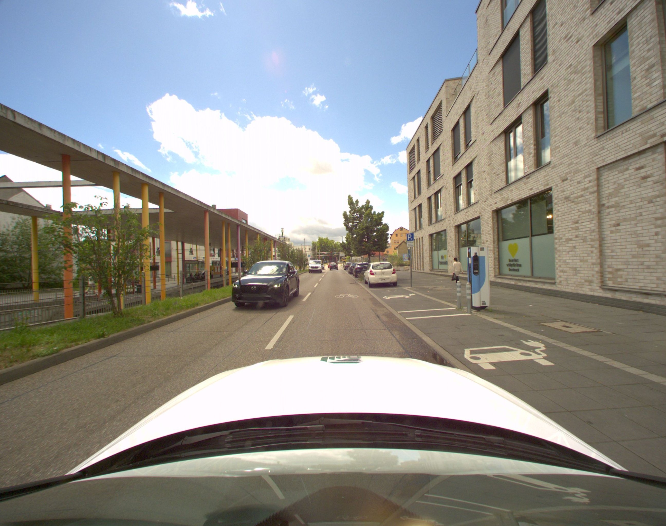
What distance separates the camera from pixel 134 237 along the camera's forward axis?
6.63 m

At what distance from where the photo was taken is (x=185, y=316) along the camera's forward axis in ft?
23.2

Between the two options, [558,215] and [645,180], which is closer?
[645,180]

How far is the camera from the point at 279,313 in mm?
7768

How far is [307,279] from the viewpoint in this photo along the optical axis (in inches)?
936

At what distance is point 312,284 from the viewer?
17.4 m

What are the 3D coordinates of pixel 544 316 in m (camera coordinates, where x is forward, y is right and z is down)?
(5.97, 4.96, 1.30)

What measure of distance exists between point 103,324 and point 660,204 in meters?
12.7

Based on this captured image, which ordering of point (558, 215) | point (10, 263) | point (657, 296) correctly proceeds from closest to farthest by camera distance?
1. point (657, 296)
2. point (558, 215)
3. point (10, 263)

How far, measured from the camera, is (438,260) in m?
21.4

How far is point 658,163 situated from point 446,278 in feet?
42.1

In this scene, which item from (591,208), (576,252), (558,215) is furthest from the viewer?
(558,215)

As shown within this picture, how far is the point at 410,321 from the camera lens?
6.34m

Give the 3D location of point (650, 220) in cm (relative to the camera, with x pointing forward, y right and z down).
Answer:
(567, 712, -92)

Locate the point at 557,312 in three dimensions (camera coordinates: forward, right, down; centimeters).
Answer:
(631, 556, 127)

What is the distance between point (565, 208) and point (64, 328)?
13.9 m

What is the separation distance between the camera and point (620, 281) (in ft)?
21.0

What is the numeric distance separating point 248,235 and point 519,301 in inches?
1159

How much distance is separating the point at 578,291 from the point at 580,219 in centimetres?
215

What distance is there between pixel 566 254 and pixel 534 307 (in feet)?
8.55

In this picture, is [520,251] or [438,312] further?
[520,251]

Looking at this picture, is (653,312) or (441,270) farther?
(441,270)

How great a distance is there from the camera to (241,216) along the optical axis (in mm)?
67344
